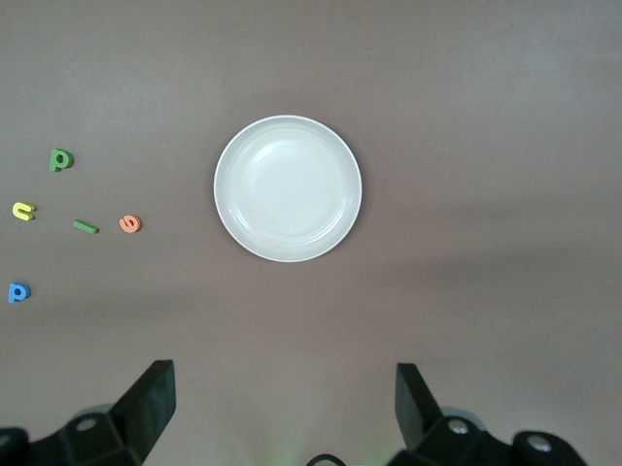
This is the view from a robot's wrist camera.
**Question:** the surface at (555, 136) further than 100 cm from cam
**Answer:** No.

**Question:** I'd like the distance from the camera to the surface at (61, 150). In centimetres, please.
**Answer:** About 51 cm from the camera.

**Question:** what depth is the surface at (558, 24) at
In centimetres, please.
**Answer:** I'd say 46 cm.

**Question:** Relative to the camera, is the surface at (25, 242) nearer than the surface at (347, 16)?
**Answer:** No.

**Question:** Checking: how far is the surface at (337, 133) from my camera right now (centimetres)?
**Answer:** The surface at (337, 133) sits about 50 cm away.

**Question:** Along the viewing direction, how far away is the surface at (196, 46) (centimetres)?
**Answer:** 48 cm or so.

